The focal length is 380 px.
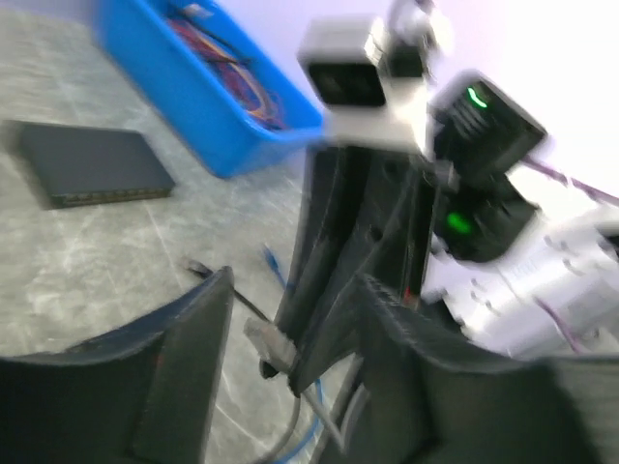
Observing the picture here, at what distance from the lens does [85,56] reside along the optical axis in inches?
22.88

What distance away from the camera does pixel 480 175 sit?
9.84 inches

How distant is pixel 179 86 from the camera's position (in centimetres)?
56.7

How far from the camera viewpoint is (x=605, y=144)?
0.64 metres

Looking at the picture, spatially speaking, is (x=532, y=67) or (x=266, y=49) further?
(x=266, y=49)

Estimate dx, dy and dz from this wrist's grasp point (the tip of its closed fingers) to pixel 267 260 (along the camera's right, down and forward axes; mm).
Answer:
(-55, 21, 416)

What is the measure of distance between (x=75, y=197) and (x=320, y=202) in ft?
1.00

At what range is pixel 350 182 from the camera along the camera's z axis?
0.21m

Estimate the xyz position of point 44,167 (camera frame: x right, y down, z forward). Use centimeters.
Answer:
(-26.3, -6.6, 37.2)

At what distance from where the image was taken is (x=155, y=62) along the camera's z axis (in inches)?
22.50

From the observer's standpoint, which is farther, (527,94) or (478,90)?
(527,94)

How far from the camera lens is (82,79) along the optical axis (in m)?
0.54

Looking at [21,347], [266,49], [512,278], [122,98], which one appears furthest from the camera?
[266,49]

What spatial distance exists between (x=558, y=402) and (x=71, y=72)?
2.171 feet

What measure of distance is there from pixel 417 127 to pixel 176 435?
178 millimetres

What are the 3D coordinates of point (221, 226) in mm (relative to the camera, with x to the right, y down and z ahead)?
(-124, -11, 544)

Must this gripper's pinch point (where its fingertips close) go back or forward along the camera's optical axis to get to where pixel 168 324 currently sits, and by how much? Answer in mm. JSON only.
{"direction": "back", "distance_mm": 59}

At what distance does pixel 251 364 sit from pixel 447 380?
0.40 meters

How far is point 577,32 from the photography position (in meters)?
0.61

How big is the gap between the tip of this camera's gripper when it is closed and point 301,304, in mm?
37

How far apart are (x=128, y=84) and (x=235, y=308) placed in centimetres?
41.9

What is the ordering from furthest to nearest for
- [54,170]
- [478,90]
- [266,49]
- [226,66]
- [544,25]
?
[266,49] > [226,66] > [544,25] > [54,170] > [478,90]

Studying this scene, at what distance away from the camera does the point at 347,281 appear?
183mm

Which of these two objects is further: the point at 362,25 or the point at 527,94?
the point at 527,94

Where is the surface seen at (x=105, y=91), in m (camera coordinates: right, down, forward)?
(-0.301, -0.213, 0.559)

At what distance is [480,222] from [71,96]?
1.733 feet

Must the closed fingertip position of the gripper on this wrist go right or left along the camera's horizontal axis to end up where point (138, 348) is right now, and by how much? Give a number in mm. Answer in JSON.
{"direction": "left", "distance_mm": 27}
